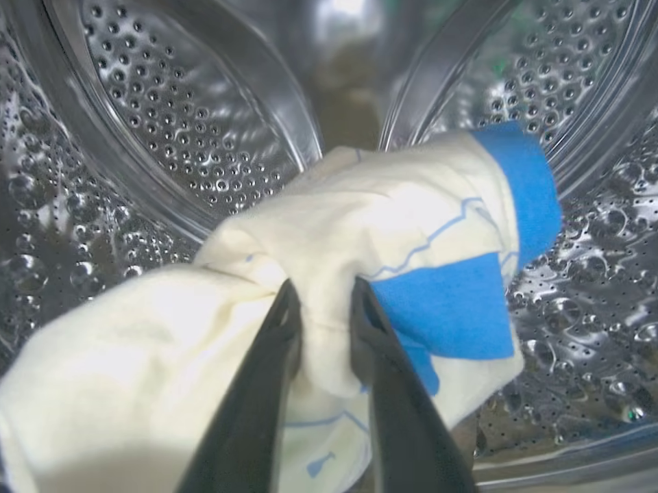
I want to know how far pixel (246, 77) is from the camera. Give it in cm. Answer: Depth: 28.1 centimetres.
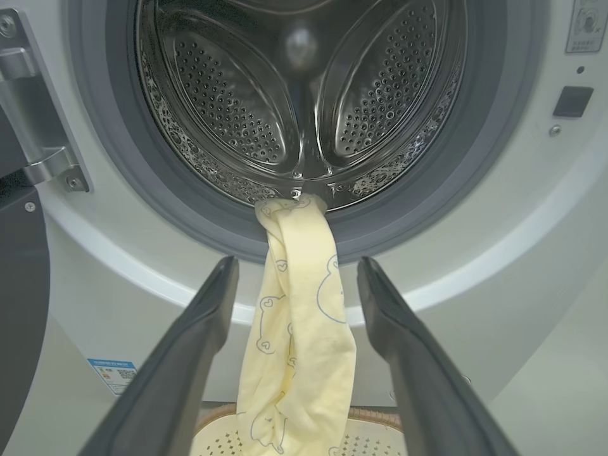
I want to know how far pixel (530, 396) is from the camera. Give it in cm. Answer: Depth: 49.6 centimetres.
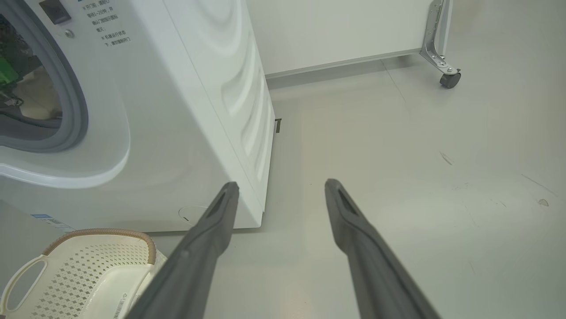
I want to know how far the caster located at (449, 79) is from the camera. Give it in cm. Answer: Depth: 68.7 centimetres.
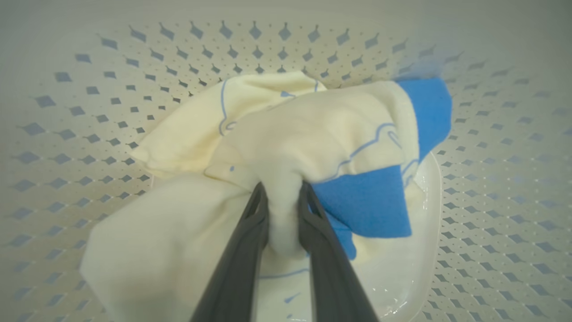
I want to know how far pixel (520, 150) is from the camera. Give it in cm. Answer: Depth: 10.7 centimetres.
